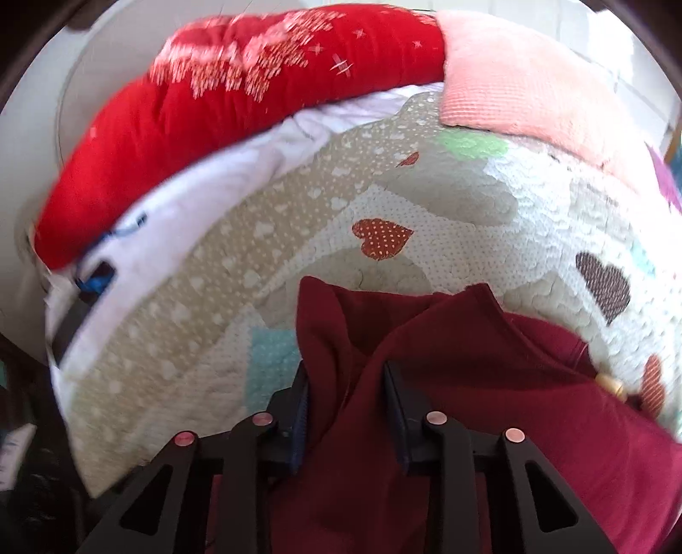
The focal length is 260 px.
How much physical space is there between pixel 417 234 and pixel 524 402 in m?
0.143

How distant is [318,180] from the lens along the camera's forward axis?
0.762 ft

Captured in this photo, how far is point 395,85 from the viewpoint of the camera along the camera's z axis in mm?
345

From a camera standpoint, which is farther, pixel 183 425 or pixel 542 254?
pixel 542 254

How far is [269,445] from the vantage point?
6.7cm

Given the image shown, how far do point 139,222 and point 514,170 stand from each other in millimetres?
475

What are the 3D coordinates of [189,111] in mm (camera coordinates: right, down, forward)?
(-186, -232, 215)

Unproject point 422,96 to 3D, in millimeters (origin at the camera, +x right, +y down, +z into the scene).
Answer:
(124, -320, 301)

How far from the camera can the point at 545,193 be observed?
0.195 metres

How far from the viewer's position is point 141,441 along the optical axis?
135mm

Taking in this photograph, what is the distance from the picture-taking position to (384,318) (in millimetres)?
149

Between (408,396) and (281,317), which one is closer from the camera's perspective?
(408,396)

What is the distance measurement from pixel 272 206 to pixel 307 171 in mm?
56

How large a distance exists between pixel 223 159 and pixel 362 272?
27.0 cm

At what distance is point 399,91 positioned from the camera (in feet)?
1.152

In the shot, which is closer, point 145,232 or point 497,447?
point 497,447

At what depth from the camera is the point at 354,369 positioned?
128mm

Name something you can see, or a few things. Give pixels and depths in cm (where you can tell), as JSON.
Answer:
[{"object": "pink pillow", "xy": [524, 90]}, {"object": "red pillow", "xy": [222, 98], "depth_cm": 22.7}]
